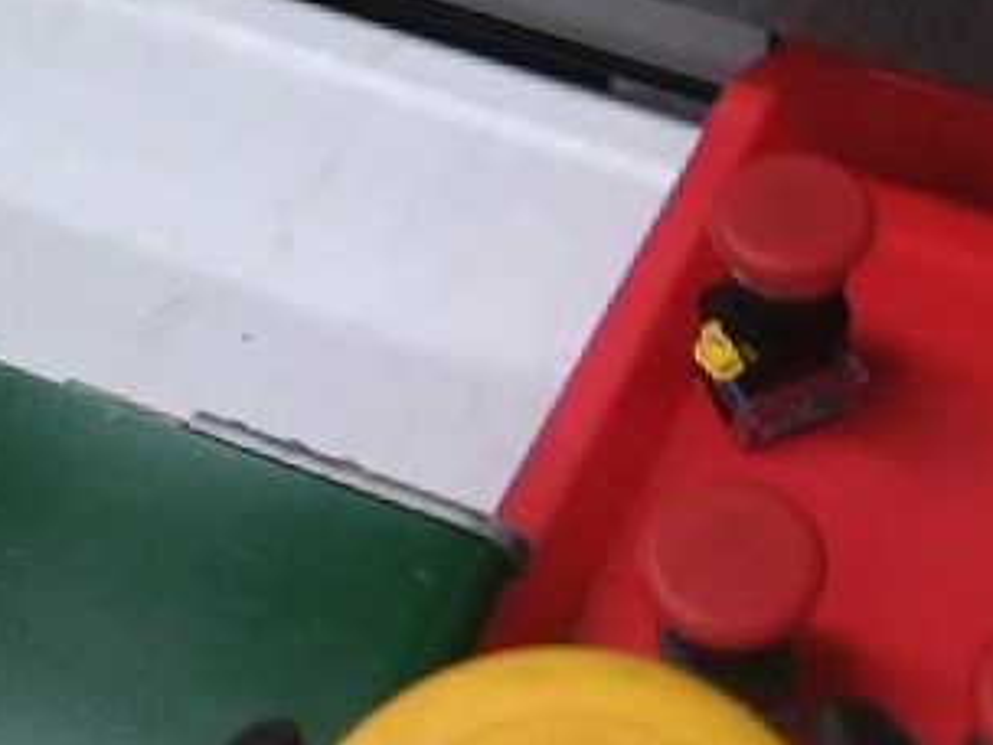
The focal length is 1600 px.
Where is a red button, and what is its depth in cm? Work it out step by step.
Location: (733, 557)
Edges: (655, 603), (813, 524)
Size in pixels = √((813 - 655)² + (603 - 524)²) = 177 px
Physical size ≈ 3.5 cm
Distance = focal length · physical size / size in pixels = 1600 · 3.5 / 177 = 31.6 cm
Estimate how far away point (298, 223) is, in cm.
46.8
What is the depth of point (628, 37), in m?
0.475
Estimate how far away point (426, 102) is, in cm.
48.9
